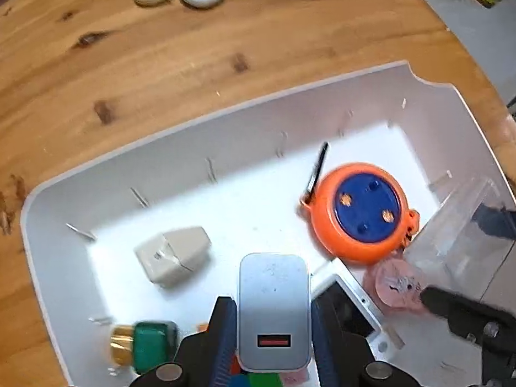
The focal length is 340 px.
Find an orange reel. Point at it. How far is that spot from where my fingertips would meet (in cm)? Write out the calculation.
Where the fingertips would meet: pixel (271, 309), depth ≈ 13.1 cm
Orange reel: pixel (358, 214), depth ≈ 23.8 cm
Forward = object depth - fingertip depth = 23.8 - 13.1 = 10.7 cm
Right of the fingertips ≈ 6.2 cm
Down from the fingertips ≈ -3.9 cm
Total distance = √(forward² + right² + down²) = √(10.7² + 6.2² + (-3.9)²) = 13.0 cm
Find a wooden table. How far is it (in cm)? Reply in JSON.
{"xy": [105, 72], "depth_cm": 28.7}
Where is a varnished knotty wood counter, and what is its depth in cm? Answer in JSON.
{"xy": [160, 72], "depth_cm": 29.1}
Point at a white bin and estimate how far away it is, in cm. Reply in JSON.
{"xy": [49, 205], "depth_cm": 18.3}
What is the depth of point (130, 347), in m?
0.202
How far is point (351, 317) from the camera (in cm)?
23.0
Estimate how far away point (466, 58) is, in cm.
33.8
